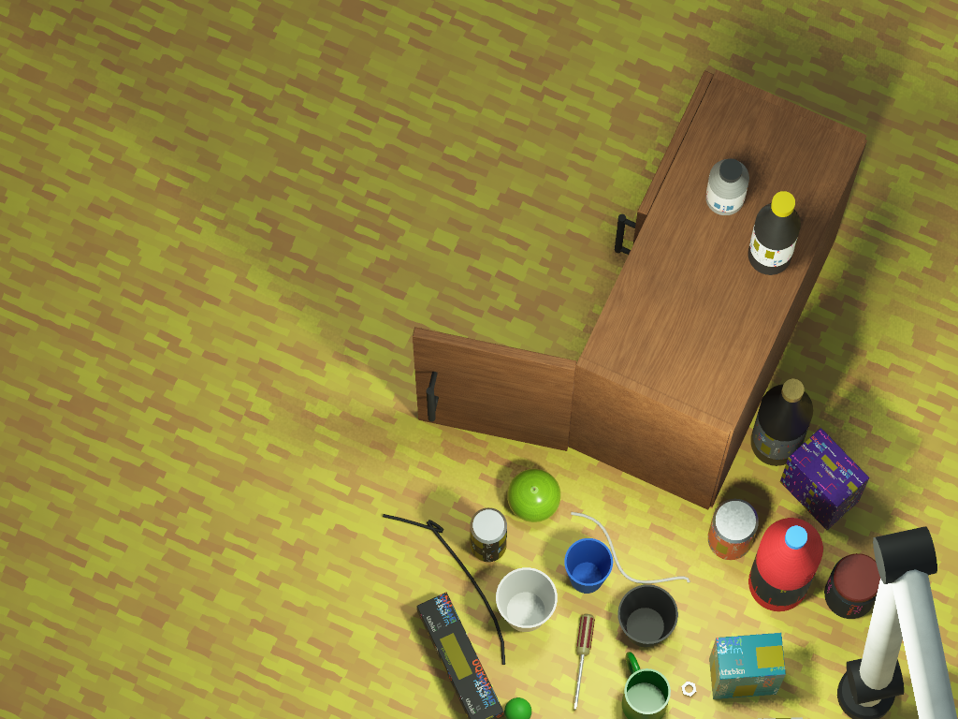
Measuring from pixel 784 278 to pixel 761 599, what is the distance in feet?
1.831

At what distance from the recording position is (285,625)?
5169 millimetres

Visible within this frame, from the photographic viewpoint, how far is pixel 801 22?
17.759 ft

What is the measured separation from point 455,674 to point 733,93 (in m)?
0.931

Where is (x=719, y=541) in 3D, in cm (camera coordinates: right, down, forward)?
(34.6, 26.2, 510.2)

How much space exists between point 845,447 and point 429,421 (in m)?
0.614

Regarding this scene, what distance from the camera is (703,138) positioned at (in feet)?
15.996

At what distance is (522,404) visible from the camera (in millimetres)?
5028

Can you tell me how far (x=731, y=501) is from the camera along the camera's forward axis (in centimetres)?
509.2

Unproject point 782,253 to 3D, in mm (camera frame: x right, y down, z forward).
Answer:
(404, -141, 4729)

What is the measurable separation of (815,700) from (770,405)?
0.447m

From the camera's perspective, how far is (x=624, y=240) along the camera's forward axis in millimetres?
5322

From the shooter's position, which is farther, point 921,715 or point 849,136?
point 849,136

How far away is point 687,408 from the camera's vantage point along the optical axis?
4.775 meters

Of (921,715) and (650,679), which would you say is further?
(650,679)

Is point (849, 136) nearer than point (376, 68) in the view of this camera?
Yes

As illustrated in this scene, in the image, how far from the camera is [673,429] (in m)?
4.875
